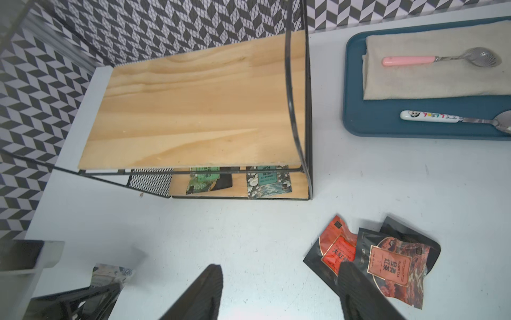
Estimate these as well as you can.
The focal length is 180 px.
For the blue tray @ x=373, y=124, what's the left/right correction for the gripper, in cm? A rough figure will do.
From here, 19 centimetres to the right.
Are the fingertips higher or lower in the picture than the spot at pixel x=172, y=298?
The fingertips are higher in the picture.
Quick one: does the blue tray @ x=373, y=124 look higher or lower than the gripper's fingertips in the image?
The blue tray @ x=373, y=124 is higher in the image.
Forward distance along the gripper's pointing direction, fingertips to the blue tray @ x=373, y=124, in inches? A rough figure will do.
10 inches.
